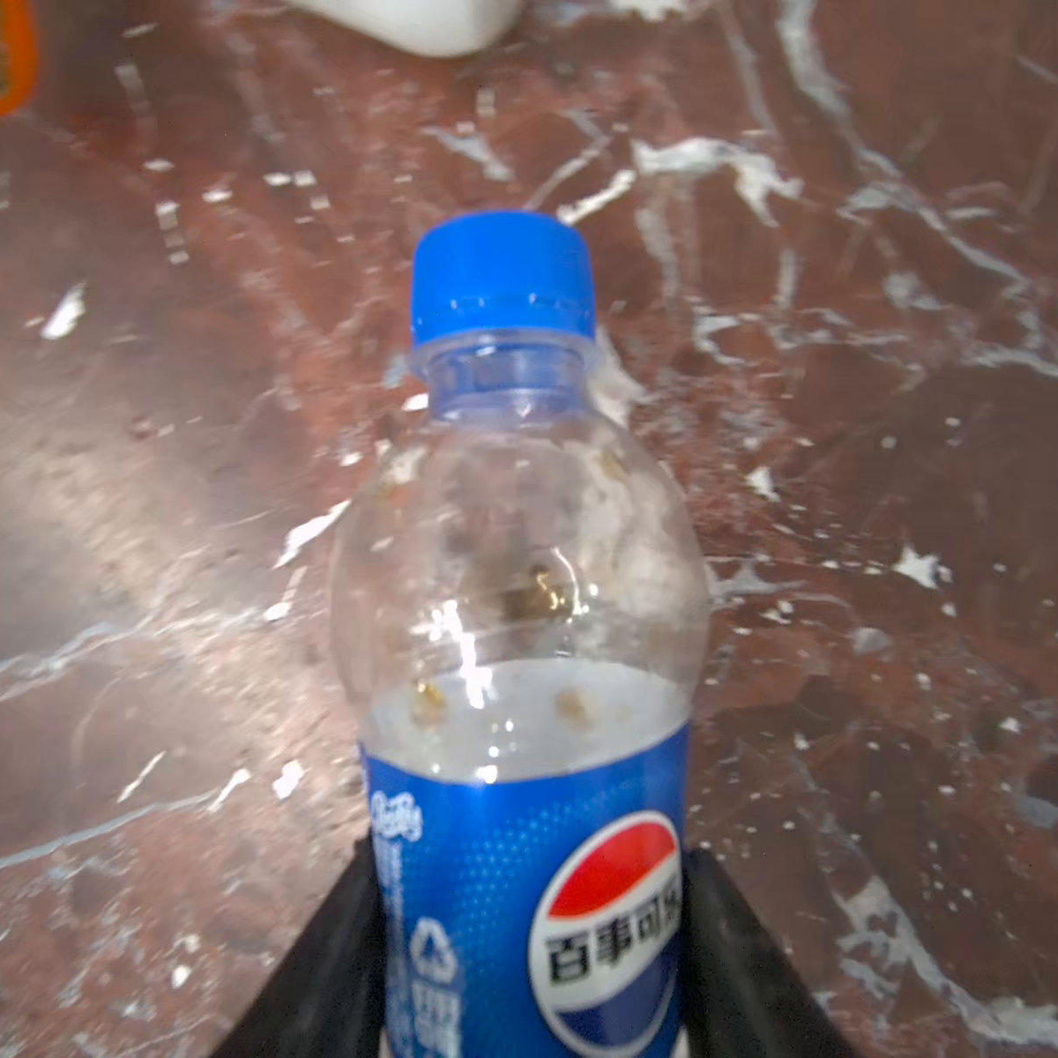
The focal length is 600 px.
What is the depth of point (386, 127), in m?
0.143
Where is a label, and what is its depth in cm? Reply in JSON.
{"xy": [533, 872], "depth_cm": 7.2}
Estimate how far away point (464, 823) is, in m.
0.073
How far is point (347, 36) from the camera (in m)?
0.141
